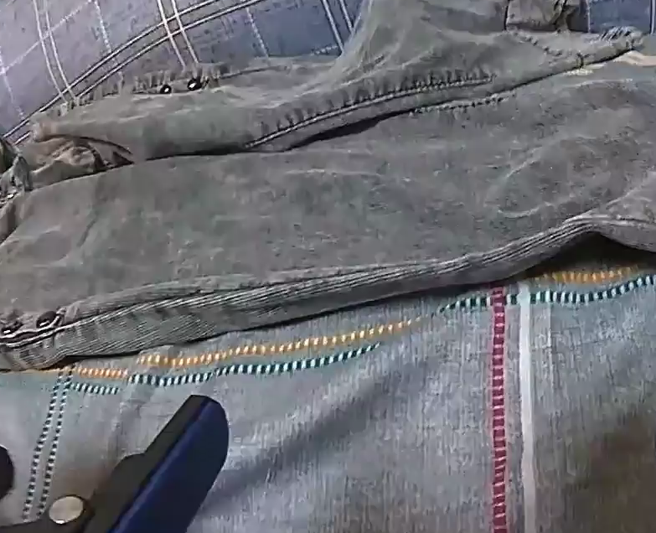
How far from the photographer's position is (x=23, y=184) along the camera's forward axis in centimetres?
38.8

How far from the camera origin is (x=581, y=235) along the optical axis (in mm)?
208

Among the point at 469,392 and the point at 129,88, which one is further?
the point at 129,88

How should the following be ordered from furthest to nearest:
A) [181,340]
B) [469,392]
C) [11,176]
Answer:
[11,176] → [181,340] → [469,392]

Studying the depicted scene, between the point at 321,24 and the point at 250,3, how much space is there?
74 millimetres

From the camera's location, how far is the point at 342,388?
21.1 centimetres

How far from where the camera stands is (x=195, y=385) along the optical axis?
23.2 centimetres

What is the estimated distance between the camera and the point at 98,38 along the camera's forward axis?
0.468 metres

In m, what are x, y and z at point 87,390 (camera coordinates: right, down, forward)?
(-0.132, 0.067, 0.252)

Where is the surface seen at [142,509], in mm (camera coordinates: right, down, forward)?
(-36, 45, 85)

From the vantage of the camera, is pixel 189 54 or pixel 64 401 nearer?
pixel 64 401

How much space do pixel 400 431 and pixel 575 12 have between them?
39.5 centimetres

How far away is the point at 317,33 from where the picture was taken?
1.471 feet

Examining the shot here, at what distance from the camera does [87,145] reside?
1.242 ft

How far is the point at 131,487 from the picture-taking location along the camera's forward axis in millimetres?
88

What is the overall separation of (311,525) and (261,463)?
1.38 inches

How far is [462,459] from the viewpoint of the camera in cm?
17.3

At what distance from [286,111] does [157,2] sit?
0.835 ft

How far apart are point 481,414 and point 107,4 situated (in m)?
0.512

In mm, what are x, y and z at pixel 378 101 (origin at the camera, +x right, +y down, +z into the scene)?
(31, -109, 328)

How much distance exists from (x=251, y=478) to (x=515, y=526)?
10.3 centimetres

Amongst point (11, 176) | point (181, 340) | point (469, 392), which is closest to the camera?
point (469, 392)

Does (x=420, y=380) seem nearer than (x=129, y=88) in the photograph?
Yes
